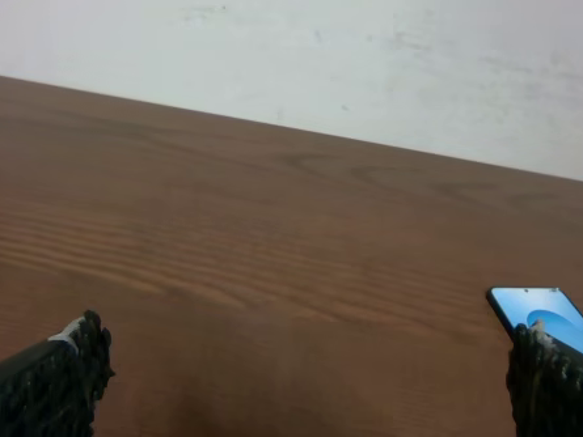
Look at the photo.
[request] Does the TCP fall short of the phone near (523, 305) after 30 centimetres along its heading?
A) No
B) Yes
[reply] A
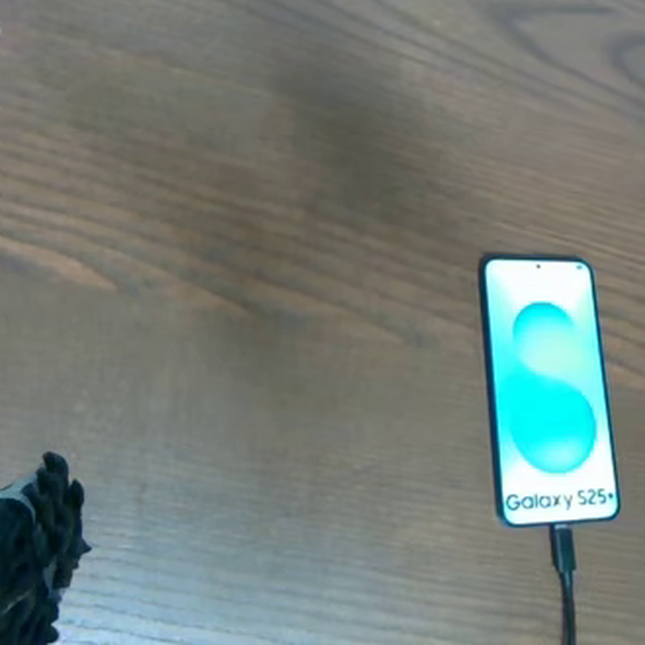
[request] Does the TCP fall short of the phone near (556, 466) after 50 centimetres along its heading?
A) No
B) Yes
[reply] A
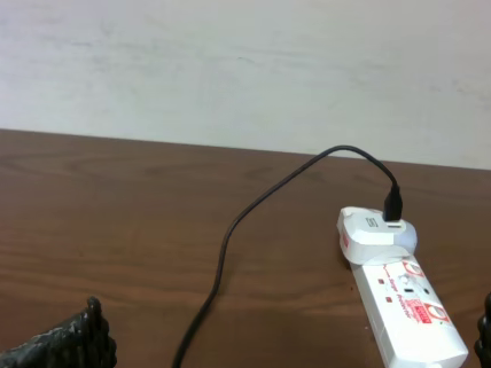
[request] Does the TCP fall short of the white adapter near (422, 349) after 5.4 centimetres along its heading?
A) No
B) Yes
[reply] B
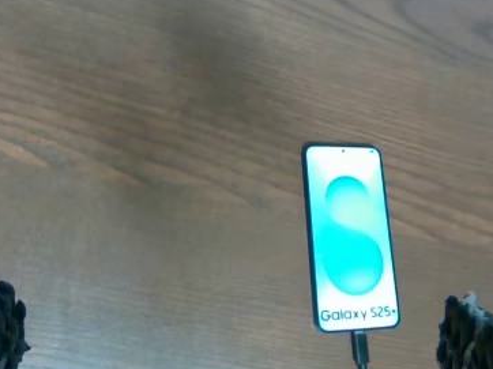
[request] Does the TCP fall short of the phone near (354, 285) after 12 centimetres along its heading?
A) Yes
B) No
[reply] A
